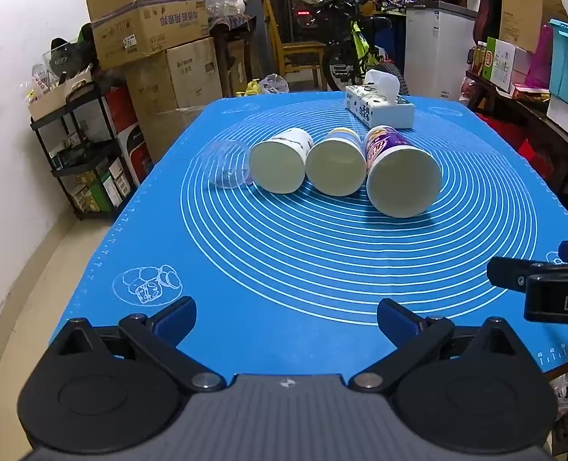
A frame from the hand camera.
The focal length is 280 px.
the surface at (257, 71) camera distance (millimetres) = 1894
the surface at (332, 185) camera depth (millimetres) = 312
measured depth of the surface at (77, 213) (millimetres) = 1073
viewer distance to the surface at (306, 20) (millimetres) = 2424
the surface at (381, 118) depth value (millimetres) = 434
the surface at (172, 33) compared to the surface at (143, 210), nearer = surface at (143, 210)
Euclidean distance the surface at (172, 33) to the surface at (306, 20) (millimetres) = 2378
